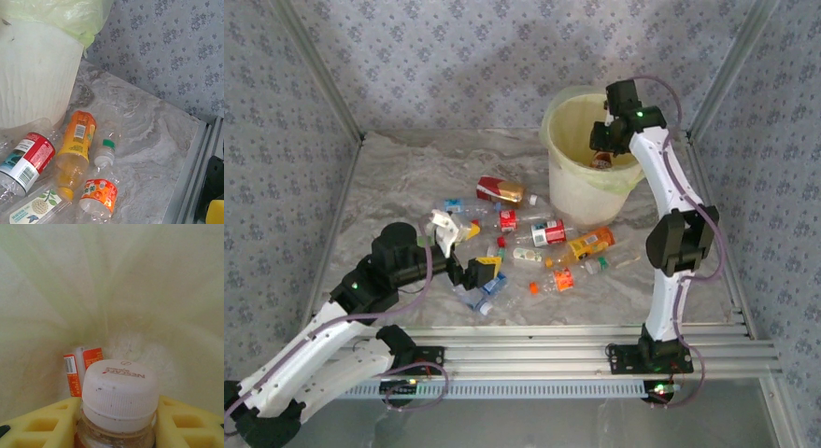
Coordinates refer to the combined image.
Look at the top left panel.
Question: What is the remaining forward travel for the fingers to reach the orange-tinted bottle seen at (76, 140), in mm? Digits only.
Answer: 308

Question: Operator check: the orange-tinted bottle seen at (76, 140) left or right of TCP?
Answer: left

